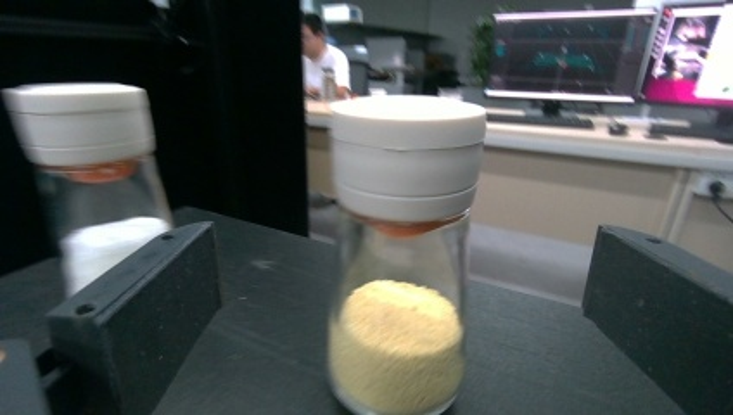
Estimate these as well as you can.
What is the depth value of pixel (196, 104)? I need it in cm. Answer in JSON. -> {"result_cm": 130.5}
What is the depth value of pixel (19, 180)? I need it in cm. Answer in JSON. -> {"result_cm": 93.9}
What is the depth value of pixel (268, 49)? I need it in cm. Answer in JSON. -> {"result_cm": 120.4}
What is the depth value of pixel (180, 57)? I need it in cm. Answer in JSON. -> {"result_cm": 129.9}
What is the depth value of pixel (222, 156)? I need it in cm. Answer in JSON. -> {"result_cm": 118.3}
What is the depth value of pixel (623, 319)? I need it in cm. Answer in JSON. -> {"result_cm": 8.4}
